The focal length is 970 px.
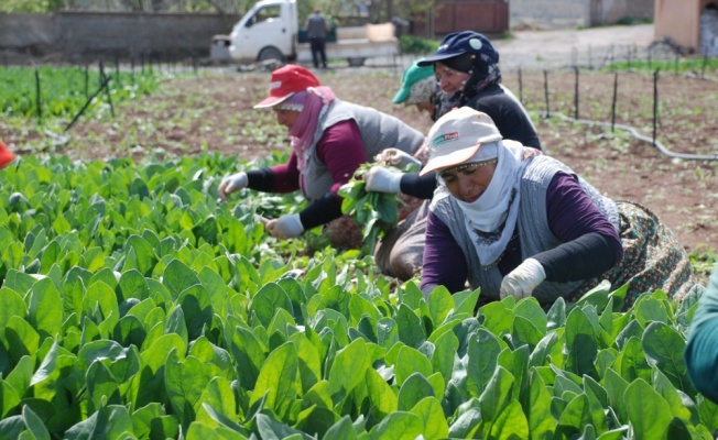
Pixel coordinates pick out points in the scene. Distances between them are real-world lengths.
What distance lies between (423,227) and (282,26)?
22.8 meters

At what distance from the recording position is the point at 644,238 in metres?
3.80

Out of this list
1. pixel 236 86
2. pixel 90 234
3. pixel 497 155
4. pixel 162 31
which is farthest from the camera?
pixel 162 31

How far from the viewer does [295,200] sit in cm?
637

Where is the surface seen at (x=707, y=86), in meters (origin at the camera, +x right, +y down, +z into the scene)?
(5.73, -2.20, 15.94)

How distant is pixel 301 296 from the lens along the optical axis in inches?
124

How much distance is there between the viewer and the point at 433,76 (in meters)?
5.14

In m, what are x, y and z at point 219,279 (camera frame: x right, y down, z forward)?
(-0.44, 0.19, 3.10)

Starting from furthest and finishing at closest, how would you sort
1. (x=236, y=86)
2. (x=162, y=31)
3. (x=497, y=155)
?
(x=162, y=31), (x=236, y=86), (x=497, y=155)

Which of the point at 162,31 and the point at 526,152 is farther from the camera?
the point at 162,31

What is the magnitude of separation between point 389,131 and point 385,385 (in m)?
3.25

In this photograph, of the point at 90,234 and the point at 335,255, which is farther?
the point at 335,255

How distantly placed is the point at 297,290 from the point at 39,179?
3.33 metres

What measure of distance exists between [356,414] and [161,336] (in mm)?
588

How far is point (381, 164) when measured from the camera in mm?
4938

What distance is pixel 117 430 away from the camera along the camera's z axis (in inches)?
83.7

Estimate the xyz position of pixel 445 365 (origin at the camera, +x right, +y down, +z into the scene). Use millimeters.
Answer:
(222, 375, 2496)

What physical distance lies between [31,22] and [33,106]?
744 inches

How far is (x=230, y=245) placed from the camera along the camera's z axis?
469cm

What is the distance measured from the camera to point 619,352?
2.52 metres

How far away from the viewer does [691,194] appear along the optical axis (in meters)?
7.43

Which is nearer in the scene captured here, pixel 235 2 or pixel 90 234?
pixel 90 234

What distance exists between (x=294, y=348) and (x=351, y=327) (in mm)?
488
